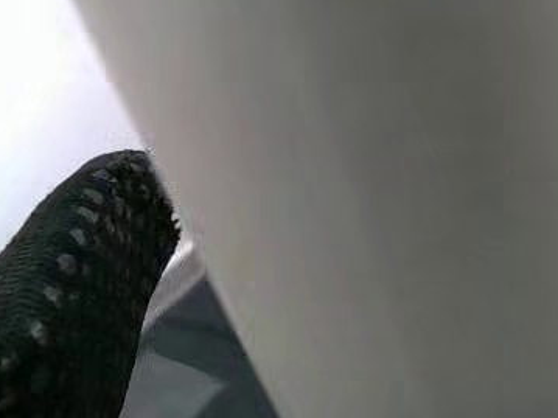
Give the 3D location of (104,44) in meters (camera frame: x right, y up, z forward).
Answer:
(-0.014, 0.013, 0.050)

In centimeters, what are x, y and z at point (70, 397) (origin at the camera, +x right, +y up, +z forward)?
(-2.0, -1.8, 6.3)

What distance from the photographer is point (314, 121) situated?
4.6cm

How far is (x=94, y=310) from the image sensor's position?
68 mm

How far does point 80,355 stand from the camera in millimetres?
65

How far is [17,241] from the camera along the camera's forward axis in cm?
6.8

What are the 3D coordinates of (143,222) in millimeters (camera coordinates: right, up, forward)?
(-17, -2, 80)

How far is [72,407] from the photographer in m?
0.063

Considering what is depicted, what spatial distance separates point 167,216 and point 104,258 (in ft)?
0.054

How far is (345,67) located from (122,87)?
0.067 ft

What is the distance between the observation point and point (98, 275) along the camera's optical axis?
7.0cm

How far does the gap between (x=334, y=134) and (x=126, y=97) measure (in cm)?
1.9

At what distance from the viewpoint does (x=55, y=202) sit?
0.073 meters

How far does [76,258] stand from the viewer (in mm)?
67

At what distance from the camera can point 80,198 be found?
7.4 cm
